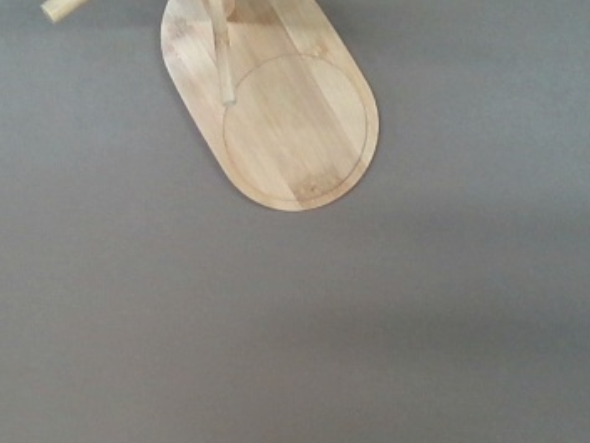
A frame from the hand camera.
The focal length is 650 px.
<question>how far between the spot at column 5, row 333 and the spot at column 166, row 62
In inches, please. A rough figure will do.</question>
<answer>Looks like 11 inches.</answer>
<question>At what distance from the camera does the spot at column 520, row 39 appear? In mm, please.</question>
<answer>About 572 millimeters.</answer>
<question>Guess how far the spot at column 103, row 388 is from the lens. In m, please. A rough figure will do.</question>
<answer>It's 0.57 meters away.</answer>
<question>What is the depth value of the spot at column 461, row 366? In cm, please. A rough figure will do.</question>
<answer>That's 60 centimeters.</answer>
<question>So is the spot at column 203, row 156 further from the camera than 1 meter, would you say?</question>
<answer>nope</answer>
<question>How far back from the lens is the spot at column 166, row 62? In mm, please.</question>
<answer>I'd estimate 540 millimeters.</answer>
